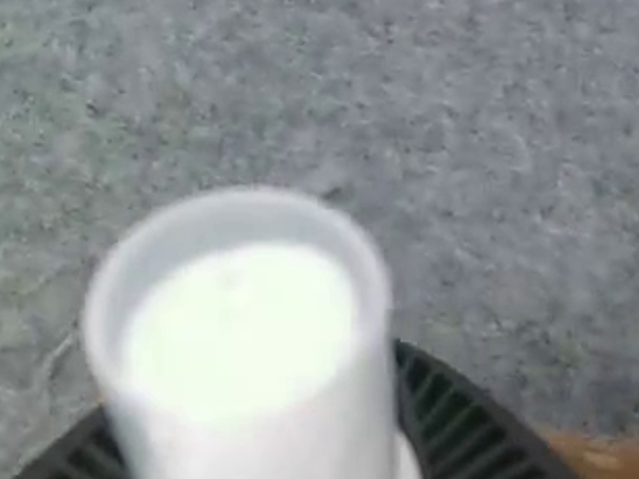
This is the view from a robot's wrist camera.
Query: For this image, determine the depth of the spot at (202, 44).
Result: That's 27.7 centimetres.
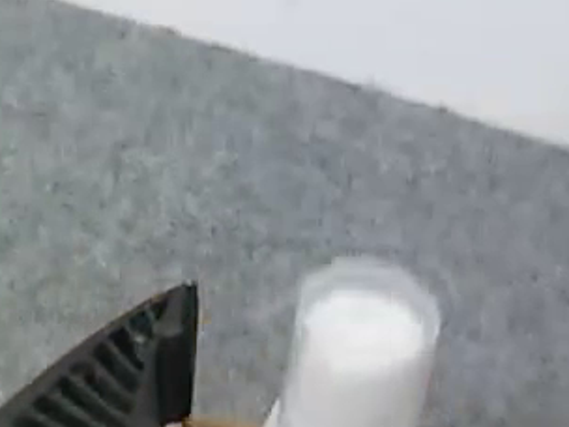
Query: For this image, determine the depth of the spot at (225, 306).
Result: That's 28.2 centimetres.
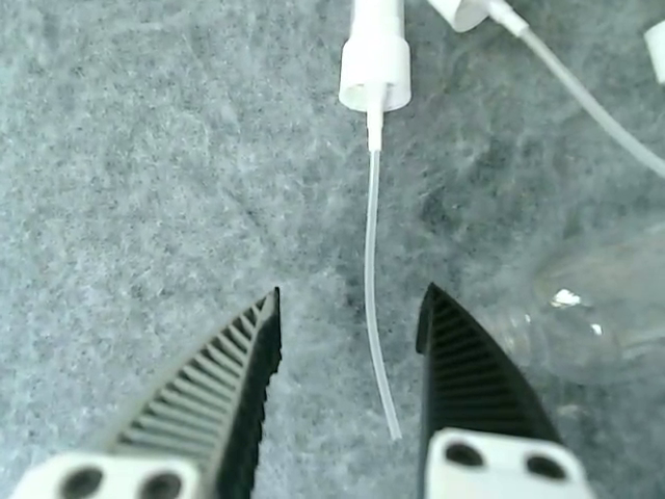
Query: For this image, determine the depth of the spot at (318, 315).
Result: That's 14.9 centimetres.
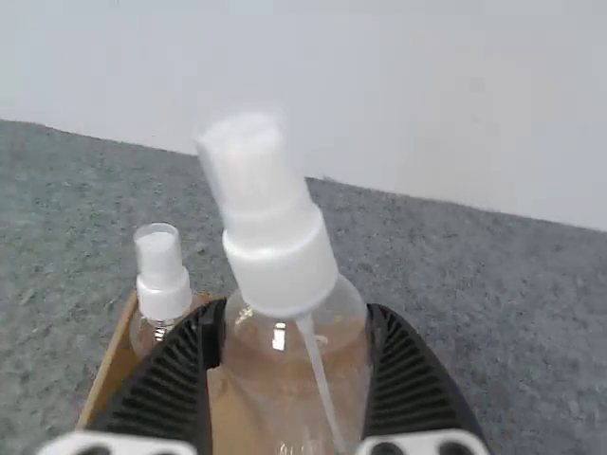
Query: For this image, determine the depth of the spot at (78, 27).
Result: That's 43.0 centimetres.
